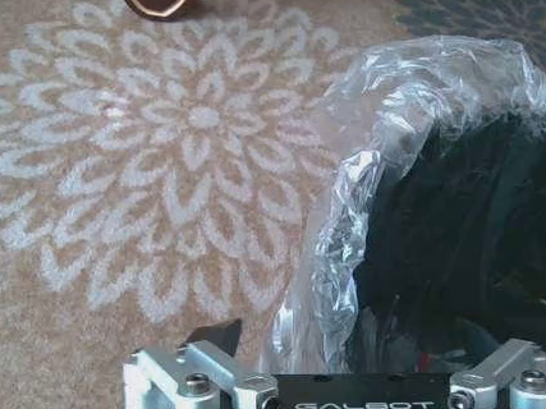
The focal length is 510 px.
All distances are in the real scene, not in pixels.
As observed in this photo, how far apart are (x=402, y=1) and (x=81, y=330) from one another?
579 mm

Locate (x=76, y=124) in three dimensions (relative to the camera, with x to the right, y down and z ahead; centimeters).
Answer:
(-19.2, -7.8, 51.5)

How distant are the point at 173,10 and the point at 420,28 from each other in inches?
12.59

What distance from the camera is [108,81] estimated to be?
55.0 cm

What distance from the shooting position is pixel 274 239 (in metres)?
0.47

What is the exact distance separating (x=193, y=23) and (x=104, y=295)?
35.1 cm

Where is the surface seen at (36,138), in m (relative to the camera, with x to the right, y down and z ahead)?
(-0.223, -0.062, 0.500)

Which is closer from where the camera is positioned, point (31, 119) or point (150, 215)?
point (150, 215)

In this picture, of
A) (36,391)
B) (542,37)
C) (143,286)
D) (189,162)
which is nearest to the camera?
(36,391)

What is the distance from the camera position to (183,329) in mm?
414

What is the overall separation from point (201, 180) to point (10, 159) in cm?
17.2

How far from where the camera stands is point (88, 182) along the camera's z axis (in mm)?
481

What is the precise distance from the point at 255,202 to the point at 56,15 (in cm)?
32.8

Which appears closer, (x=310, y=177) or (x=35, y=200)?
(x=35, y=200)

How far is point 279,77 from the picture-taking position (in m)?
0.58

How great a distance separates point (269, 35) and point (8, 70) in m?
0.28

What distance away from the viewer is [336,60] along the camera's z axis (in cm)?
61.0

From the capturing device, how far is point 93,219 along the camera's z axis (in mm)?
460

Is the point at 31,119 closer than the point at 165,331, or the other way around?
the point at 165,331

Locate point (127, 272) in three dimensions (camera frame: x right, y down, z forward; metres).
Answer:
(-0.121, 0.058, 0.435)

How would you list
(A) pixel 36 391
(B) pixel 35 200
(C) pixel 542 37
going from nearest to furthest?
(A) pixel 36 391 → (B) pixel 35 200 → (C) pixel 542 37

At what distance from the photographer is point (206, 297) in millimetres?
430

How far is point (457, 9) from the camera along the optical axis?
69.8 cm
